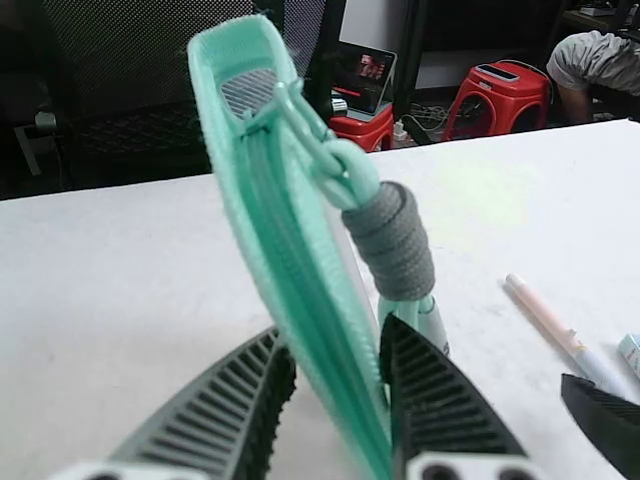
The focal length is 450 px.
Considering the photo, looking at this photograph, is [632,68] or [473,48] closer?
[632,68]

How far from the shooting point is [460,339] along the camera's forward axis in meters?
0.33

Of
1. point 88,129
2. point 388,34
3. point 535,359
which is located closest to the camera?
point 535,359

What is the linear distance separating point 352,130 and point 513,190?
2.661 ft

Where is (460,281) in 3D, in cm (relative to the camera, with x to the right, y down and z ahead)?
(11.5, 3.4, 37.2)

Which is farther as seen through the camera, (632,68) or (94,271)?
(632,68)

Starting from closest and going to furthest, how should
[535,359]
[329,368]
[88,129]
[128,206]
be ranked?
[329,368]
[535,359]
[128,206]
[88,129]

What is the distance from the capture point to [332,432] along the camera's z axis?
26.9cm

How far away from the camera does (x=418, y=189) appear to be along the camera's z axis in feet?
1.57

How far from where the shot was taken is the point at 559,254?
1.328 ft

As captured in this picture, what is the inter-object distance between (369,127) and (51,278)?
1047 mm

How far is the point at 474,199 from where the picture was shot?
46.8cm

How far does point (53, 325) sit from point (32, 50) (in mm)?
424

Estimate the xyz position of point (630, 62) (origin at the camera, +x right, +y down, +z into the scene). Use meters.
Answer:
(0.991, -0.566, 1.438)

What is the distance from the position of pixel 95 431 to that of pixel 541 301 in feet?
1.03

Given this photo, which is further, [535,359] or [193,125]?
[193,125]

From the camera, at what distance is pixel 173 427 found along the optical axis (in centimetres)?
9.2

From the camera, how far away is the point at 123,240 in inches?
15.64

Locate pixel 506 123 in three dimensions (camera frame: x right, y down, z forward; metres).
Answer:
(0.774, -0.482, 1.886)

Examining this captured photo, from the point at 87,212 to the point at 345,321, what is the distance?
0.38 metres

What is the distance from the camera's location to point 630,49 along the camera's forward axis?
1.42 m

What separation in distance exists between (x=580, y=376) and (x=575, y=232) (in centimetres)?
17.2

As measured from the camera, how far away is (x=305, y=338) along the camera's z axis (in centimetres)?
12.1
